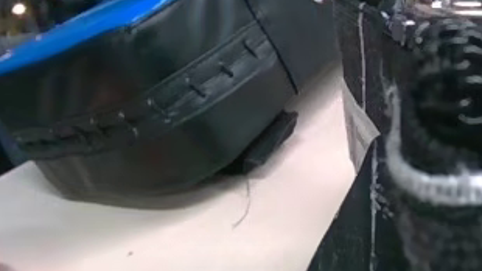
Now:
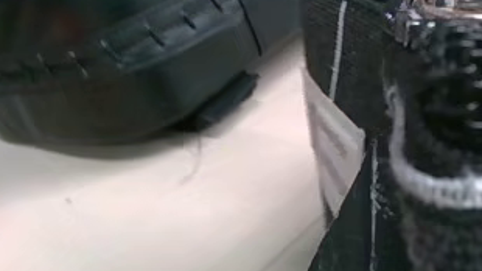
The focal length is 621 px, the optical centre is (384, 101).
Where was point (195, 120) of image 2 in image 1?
[242, 163]
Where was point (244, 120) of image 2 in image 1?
[289, 158]
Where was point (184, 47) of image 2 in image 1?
[224, 95]
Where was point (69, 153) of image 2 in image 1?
[127, 205]
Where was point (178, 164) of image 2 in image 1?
[230, 207]
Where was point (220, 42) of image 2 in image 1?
[257, 86]
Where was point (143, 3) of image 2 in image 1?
[182, 59]
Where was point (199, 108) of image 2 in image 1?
[244, 151]
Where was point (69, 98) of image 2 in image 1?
[122, 155]
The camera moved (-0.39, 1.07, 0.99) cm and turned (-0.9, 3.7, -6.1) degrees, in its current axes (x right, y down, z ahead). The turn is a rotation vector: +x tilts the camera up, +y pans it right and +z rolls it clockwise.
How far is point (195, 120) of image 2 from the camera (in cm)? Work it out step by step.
In image 1: (242, 163)
Lens distortion: small
With the camera's turn undone = (242, 163) rotated by (0.9, -3.7, 6.1) degrees = (194, 136)
Shift in y = 136 - 120 = 16 px
Pixels from centre = 136 - 101 = 35 px
Depth = (focal length * move down - pixels from centre * move ahead) / shift = (621 * 1.07 - 35 * 0.99) / 16 = (664.47 - 34.65) / 16 = 629.82 / 16 = 39.4 cm
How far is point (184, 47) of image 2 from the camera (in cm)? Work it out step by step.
In image 1: (224, 95)
Lens distortion: small
With the camera's turn undone = (224, 95) rotated by (0.9, -3.7, 6.1) degrees = (183, 66)
Shift in y = 66 - 47 = 19 px
Pixels from centre = 66 - 101 = -35 px
Depth = (focal length * move down - pixels from centre * move ahead) / shift = (621 * 1.07 - (-35) * 0.99) / 19 = (664.47 - (-34.65)) / 19 = 699.12 / 19 = 36.8 cm
